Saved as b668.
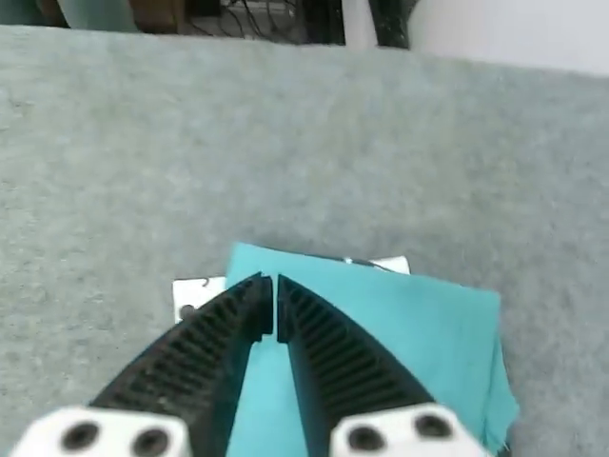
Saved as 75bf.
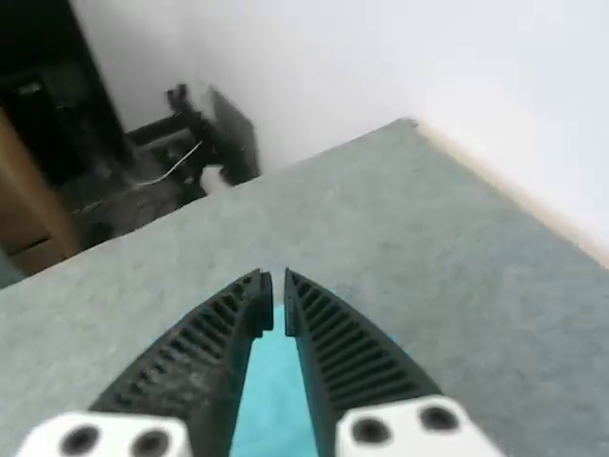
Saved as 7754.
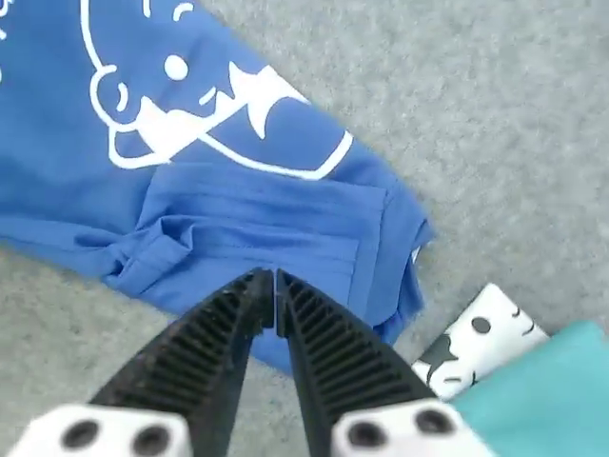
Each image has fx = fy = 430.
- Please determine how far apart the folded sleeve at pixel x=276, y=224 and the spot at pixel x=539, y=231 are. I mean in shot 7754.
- Approximately 148 mm
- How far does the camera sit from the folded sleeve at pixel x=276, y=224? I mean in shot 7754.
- Approximately 212 mm
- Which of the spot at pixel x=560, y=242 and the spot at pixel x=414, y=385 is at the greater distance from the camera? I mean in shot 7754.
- The spot at pixel x=560, y=242
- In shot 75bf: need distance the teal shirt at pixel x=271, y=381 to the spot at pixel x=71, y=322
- Approximately 208 mm
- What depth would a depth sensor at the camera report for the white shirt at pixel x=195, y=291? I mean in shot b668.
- Approximately 285 mm
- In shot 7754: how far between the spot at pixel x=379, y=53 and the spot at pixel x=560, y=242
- Approximately 147 mm
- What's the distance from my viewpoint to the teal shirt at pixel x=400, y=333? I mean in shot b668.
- Approximately 258 mm
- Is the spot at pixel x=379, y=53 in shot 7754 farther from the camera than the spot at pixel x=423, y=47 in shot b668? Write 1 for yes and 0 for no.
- 0
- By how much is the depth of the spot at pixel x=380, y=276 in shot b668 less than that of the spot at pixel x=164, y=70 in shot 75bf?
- 1382 mm
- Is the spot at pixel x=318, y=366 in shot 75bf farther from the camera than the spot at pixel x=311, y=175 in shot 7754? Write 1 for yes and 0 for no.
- 0
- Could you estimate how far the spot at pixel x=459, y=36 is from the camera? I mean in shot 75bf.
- Approximately 456 mm
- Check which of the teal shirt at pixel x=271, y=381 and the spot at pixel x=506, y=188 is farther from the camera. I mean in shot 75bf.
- The spot at pixel x=506, y=188
